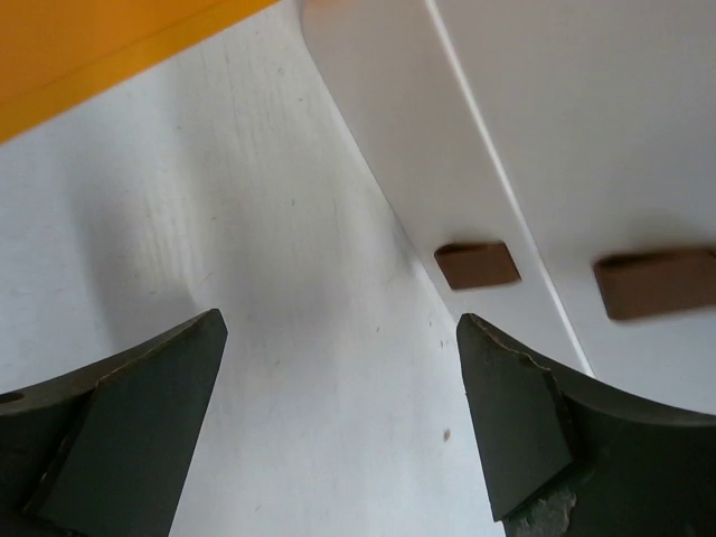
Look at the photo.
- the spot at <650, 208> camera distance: 0.129 m.
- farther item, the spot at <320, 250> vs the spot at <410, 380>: The spot at <410, 380>.
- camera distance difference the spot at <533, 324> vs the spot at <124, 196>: 0.040 m.
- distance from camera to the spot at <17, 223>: 0.151 m.
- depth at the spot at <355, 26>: 0.171 m.
